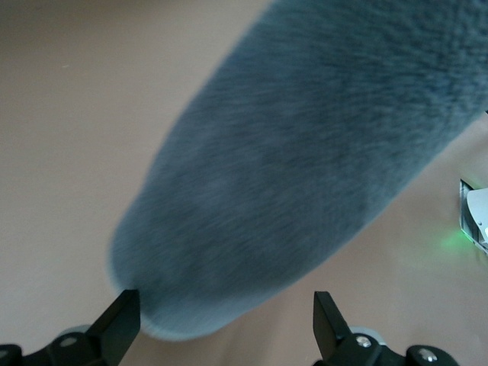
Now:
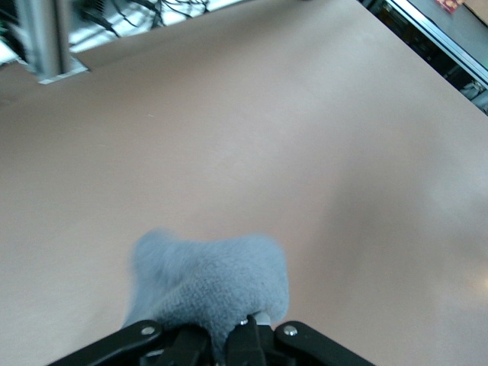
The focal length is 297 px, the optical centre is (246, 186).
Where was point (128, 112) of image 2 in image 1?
[31, 62]
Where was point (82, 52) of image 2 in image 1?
out of view
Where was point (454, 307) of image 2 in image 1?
[408, 269]
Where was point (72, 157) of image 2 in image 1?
out of view
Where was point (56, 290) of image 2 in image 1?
out of view
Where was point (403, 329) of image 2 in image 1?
[357, 295]
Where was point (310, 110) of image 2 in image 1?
hidden
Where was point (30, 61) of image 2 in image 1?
out of view
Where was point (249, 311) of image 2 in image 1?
moved
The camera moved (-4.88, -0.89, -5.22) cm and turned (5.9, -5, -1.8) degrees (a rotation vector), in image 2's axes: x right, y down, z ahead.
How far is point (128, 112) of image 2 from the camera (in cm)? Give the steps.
Same point in image 1: (31, 62)
Lens distortion: small
Corrected for the turn = (31, 62) rotated by (-5.9, 5, 1.8) degrees = (78, 97)
Disparity in x = 78 - 128 = -50 px
Pixels from centre = 78 - 246 = -168 px
Depth = (focal length · move right - pixels from centre · move ahead) / disparity = (297 · (-4.88) - (-168) · (-5.22)) / (-50) = (-1449.36 - 876.96) / (-50) = -2326.32 / (-50) = 46.5 cm
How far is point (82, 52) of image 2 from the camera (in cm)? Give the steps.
Same point in image 1: out of view, so can't triangulate
Depth by eye ≈ 47.8 cm
